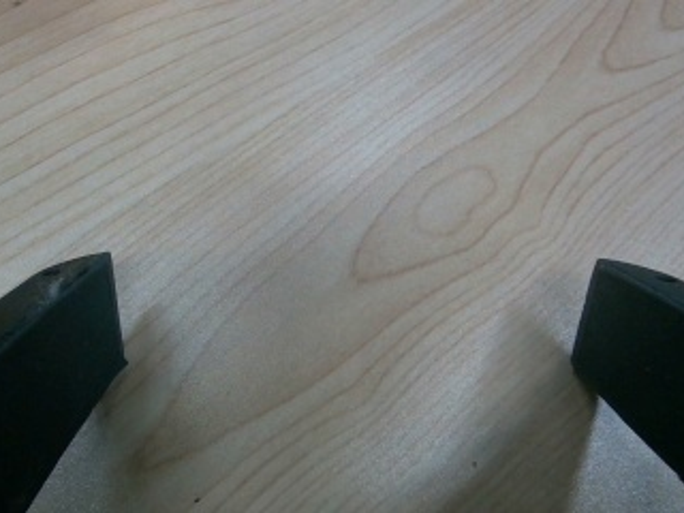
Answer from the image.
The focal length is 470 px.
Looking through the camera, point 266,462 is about 3.4 inches away.
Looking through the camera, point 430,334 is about 4.0 inches away.
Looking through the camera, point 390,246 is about 4.3 inches away.
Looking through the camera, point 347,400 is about 3.7 inches away.
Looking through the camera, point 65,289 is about 2.6 inches away.
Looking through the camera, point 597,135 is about 5.0 inches away.
